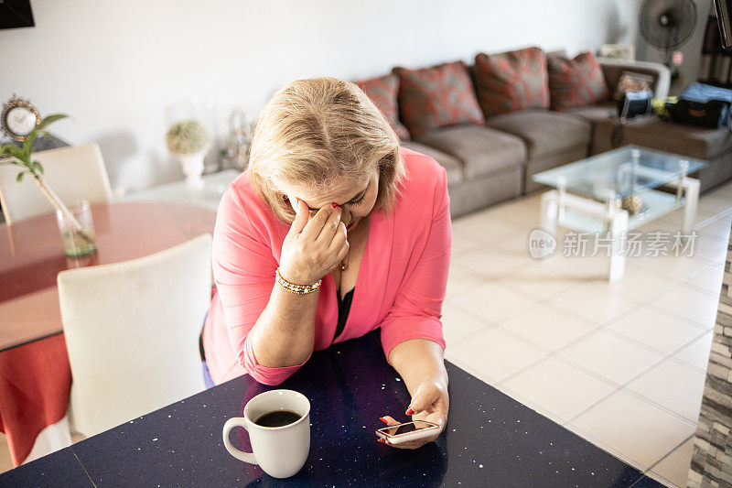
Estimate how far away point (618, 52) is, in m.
5.27
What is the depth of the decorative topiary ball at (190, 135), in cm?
315.4
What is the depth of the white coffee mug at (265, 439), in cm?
82.0
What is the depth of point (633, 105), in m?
4.18
